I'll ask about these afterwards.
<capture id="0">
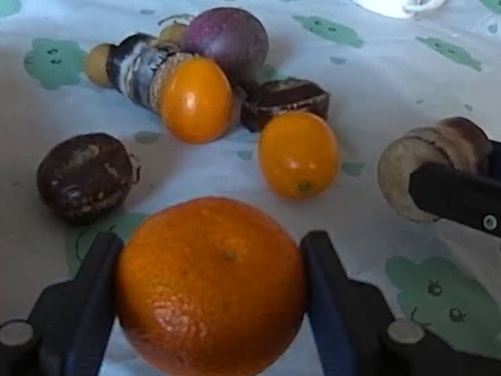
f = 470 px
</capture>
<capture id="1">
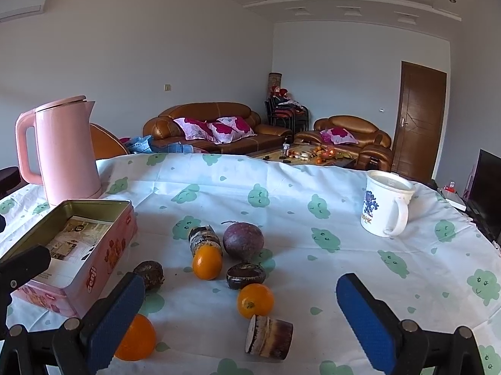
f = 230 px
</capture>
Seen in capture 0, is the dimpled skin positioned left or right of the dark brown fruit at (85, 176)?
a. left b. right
b
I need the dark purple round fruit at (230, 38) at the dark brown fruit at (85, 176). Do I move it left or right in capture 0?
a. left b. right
a
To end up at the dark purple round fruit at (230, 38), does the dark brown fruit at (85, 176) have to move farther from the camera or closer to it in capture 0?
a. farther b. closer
a
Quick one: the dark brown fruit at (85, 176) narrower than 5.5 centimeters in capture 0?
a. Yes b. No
a
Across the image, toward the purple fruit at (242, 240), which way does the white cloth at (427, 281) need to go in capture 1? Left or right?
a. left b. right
a
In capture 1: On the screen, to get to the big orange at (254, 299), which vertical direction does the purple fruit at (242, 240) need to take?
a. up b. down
b
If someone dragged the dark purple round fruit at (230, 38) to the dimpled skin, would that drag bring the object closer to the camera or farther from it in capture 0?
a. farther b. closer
b
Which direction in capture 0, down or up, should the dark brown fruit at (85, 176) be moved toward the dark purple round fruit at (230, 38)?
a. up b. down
a
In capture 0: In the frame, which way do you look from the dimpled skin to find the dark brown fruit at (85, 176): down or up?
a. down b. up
b
